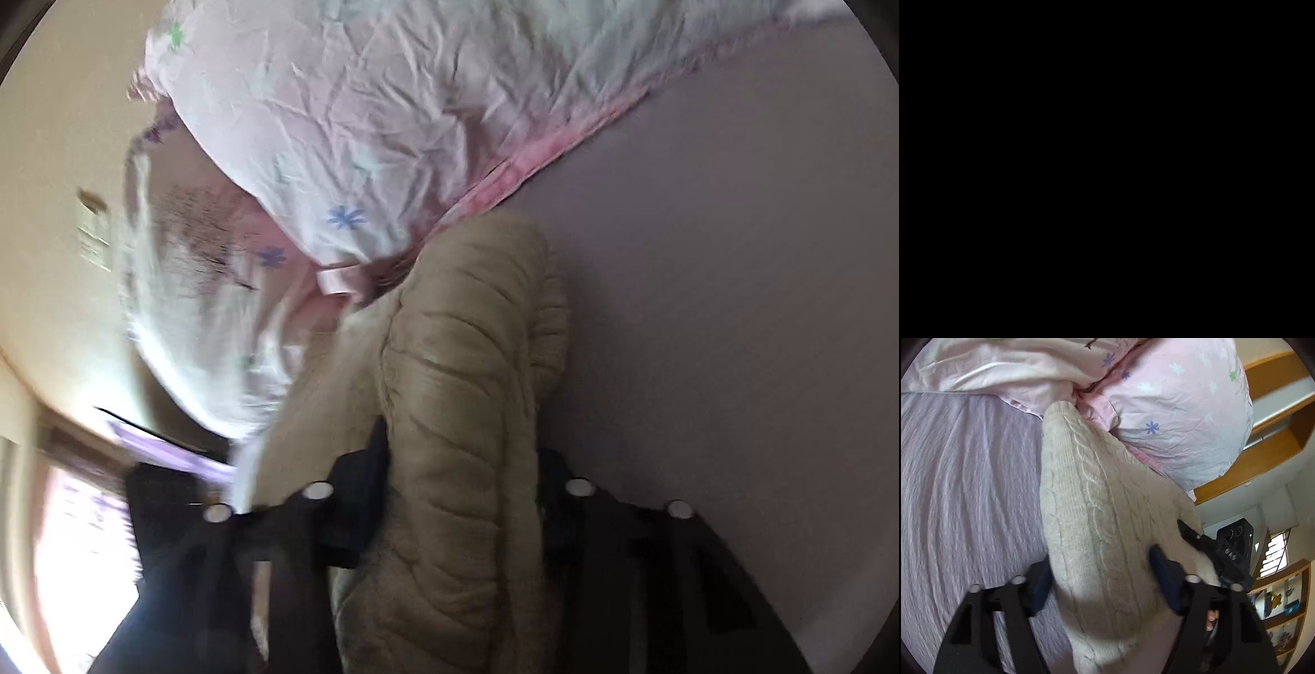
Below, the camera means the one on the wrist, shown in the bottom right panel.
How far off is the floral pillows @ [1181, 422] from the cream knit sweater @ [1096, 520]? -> Around 22.5 centimeters.
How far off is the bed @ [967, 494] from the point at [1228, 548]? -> Around 27.6 centimeters.
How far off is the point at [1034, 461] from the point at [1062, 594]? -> Around 11.4 centimeters.
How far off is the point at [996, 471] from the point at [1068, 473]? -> Around 6.1 centimeters.
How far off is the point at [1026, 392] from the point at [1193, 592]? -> Around 21.7 centimeters.
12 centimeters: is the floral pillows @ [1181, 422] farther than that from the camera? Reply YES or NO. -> YES
